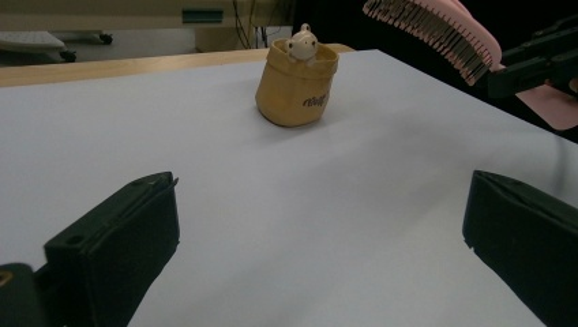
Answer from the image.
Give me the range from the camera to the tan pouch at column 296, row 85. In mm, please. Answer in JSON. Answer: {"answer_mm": 302}
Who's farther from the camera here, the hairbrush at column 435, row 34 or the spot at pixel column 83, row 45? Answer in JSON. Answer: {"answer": "spot at pixel column 83, row 45"}
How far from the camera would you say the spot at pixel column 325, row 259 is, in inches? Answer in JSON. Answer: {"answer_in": 8.2}
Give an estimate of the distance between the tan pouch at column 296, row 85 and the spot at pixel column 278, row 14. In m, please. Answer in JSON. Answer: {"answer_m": 1.590}
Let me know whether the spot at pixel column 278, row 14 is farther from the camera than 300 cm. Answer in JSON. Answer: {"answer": false}
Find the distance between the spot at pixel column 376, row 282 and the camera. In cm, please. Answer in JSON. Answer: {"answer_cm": 20.1}
